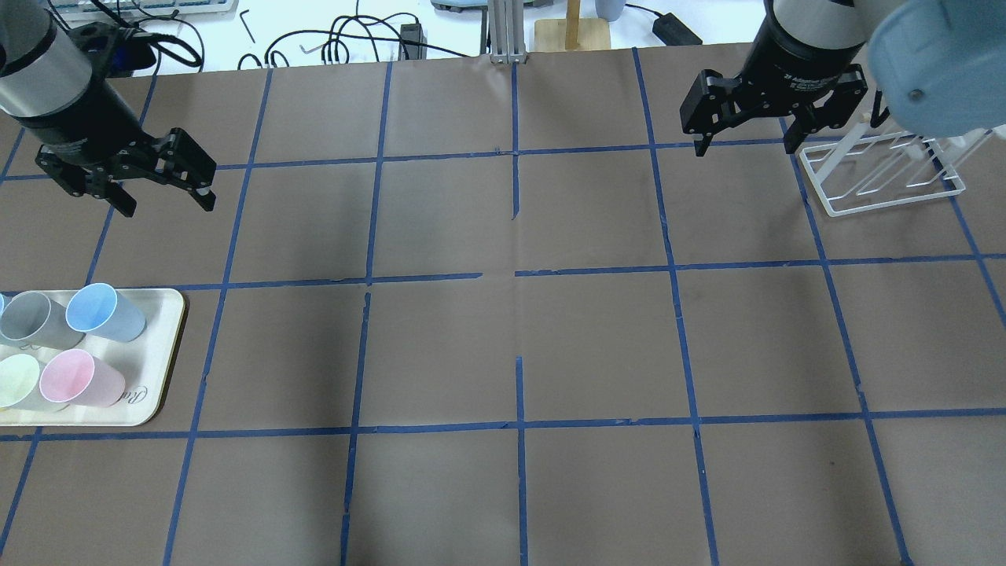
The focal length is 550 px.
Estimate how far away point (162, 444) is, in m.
0.80
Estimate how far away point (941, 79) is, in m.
0.26
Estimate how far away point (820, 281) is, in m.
0.85
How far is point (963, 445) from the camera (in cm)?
74.4
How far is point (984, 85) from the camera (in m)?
0.26
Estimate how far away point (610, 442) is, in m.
0.77
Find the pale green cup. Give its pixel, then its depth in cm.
(20, 374), 80.6 cm
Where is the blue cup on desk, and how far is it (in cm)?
(610, 10), 117.9 cm
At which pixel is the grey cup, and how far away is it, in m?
(34, 321), 0.824 m
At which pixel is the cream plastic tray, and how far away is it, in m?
(144, 362), 0.856 m
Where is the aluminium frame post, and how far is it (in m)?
(507, 41), 1.018 m
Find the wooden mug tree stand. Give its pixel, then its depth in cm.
(572, 33), 114.9 cm
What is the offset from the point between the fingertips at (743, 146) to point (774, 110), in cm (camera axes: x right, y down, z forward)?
-0.3, -1.5, -7.2
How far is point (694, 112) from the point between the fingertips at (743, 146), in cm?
10.4
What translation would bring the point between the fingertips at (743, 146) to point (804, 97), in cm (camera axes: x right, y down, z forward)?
-0.5, -0.8, -12.7
